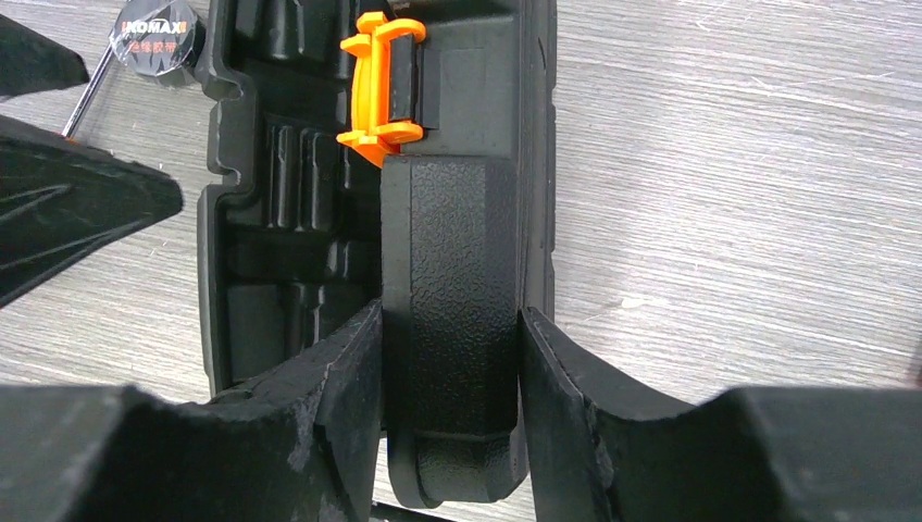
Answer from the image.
In a straight line, is the tool kit at 382,337 more than 3.8 centimetres from where the gripper's fingertips are? Answer yes or no. No.
Say the gripper slides left. Does it end up farther from the orange latch at 375,136? Answer yes or no. No.
Starting from the tool kit at 382,337, which way in the image do you go to reach the orange latch at 375,136: up or down? Up.
